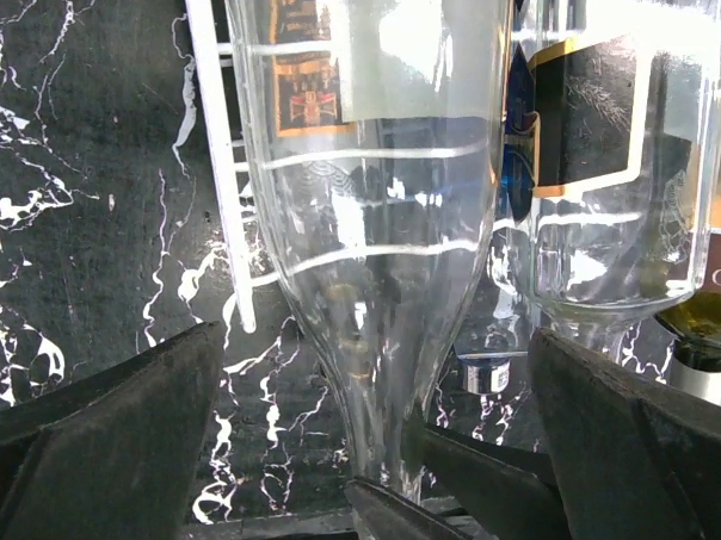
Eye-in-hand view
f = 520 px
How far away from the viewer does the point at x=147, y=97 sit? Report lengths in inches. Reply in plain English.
The estimated depth of the point at x=147, y=97 from the camera is 10.9 in.
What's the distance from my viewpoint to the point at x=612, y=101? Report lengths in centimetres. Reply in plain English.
In camera coordinates, the point at x=612, y=101 has a depth of 16.2 cm.
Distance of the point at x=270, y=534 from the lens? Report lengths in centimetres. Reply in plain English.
In this image, the depth of the point at x=270, y=534 is roughly 40.4 cm.
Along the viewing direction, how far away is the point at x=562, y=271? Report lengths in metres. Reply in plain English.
The point at x=562, y=271 lies at roughly 0.193 m from the camera.
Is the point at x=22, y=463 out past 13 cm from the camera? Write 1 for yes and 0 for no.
0
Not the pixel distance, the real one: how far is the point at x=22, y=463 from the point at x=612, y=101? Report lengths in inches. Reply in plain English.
As the crow flies, the point at x=22, y=463 to the point at x=612, y=101 is 6.9 in.
